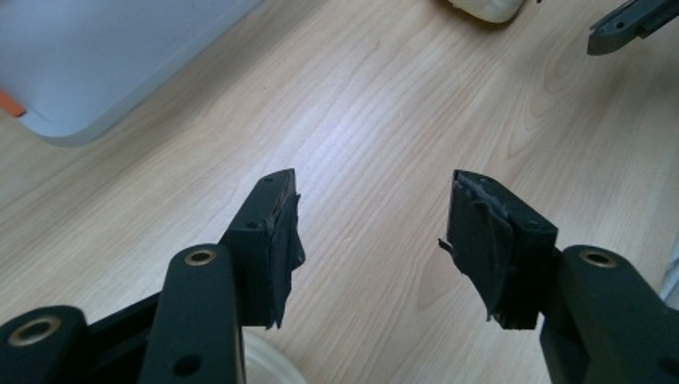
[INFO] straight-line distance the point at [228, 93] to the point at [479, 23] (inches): 9
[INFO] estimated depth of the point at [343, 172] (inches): 9
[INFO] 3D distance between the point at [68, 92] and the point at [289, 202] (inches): 8
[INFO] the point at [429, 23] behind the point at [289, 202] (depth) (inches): 7
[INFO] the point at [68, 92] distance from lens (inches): 8
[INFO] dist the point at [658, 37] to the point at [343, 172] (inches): 13
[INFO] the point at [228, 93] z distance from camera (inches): 9
